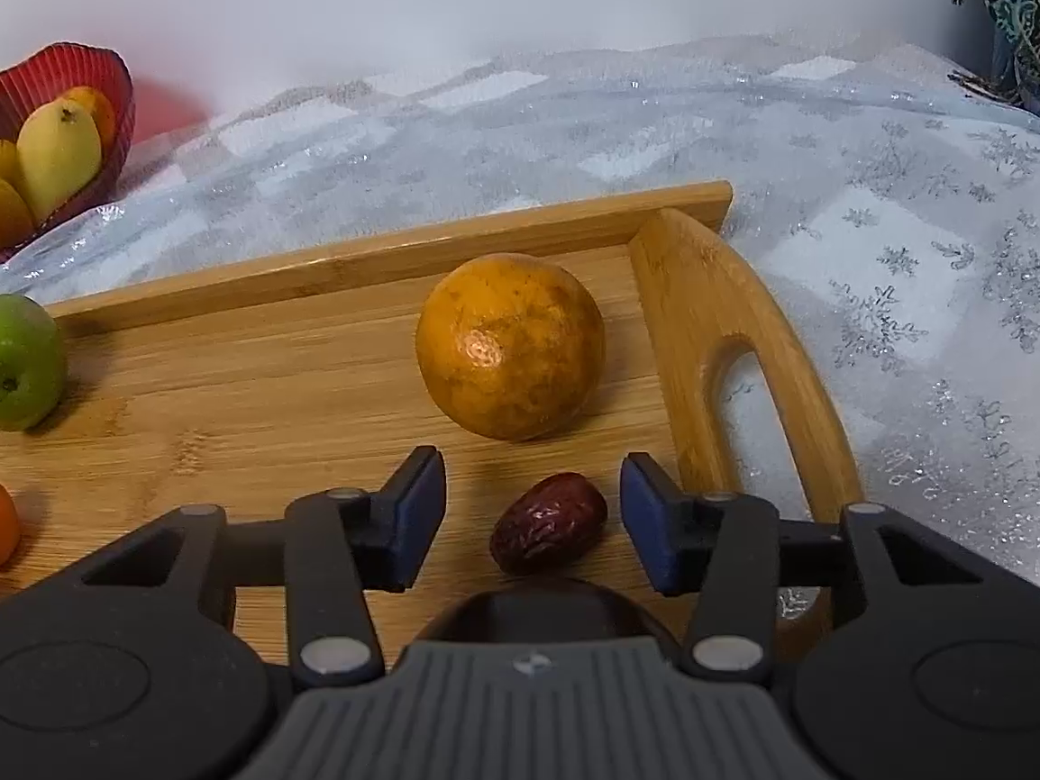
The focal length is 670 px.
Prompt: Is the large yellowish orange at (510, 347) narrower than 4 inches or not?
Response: Yes.

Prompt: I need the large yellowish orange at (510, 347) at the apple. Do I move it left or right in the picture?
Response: Left.

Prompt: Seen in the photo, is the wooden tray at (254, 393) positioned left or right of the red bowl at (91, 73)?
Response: Right.

